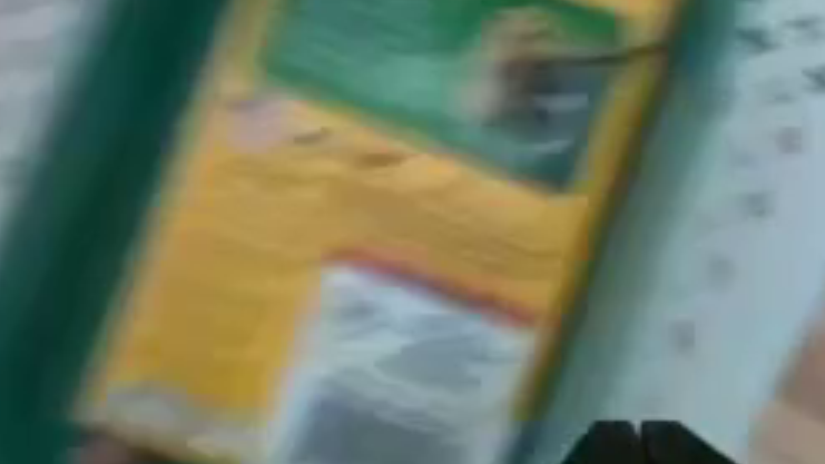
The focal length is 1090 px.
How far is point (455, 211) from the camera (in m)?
0.218
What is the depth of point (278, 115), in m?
0.215
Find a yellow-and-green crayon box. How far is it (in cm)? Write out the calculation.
Position in the image: (375, 175)
Endpoints: (188, 103), (592, 253)
Size in the image = sqrt((592 - 188)^2 + (253 - 103)^2) = 431 px
Physical size: about 8.6 cm
Distance = focal length * physical size / size in the image = 1090 * 8.6 / 431 = 21.7 cm
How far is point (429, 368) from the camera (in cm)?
22.0
